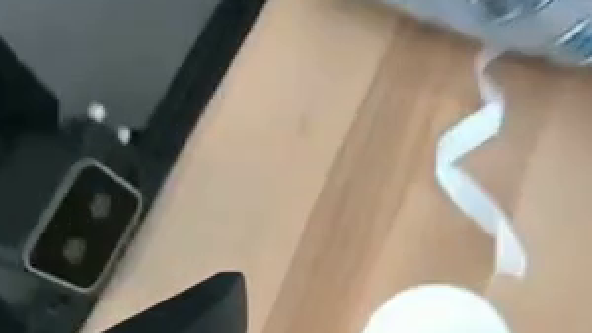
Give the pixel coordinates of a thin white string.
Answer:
(470,198)

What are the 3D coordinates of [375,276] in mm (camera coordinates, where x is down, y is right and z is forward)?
(44, 32, 252)

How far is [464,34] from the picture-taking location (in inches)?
10.77

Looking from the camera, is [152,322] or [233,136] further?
[233,136]

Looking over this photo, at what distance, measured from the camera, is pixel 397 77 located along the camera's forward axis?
284 millimetres

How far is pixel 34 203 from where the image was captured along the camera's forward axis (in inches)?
9.19

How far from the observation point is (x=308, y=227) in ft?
0.873

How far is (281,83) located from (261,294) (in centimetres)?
9.5

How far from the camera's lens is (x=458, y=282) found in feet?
0.801

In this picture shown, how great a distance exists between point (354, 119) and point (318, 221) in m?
0.048

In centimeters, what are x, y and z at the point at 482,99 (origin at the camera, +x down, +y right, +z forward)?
(-2.9, 8.1, 27.1)

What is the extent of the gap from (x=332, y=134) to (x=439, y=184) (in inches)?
2.02

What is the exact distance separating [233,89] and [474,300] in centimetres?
15.0

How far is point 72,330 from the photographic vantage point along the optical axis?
10.58 inches

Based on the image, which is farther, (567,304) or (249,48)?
(249,48)

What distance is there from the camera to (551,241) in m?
0.242

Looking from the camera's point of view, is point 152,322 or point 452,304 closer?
point 152,322

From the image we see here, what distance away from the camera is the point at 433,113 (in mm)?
274
